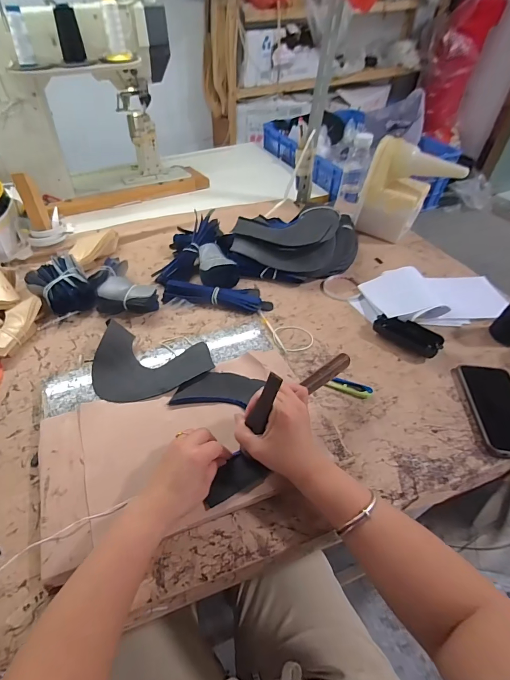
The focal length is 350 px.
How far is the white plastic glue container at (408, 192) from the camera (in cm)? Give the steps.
Edges: (418, 147), (377, 239)
Physical size ≈ 23.4 cm
Size in the image = √((418 − 377)² + (239 − 147)²) = 101 px
Distance = focal length × physical size / size in the image = 350 × 23.4 / 101 = 81.1 cm
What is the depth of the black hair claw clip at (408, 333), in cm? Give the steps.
Edges: (375, 319), (438, 352)
Physical size ≈ 12.9 cm
Size in the image = √((438 − 375)² + (352 − 319)²) = 71 px
Distance = focal length × physical size / size in the image = 350 × 12.9 / 71 = 63.6 cm
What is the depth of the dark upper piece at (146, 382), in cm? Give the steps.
Edges: (92, 364), (214, 365)
Physical size ≈ 20.1 cm
Size in the image = √((214 − 92)² + (365 − 364)²) = 122 px
Distance = focal length × physical size / size in the image = 350 × 20.1 / 122 = 57.7 cm
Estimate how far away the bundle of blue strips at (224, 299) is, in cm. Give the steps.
Edges: (163, 292), (272, 304)
Physical size ≈ 22.9 cm
Size in the image = √((272 − 163)² + (304 − 292)²) = 110 px
Distance = focal length × physical size / size in the image = 350 × 22.9 / 110 = 72.9 cm
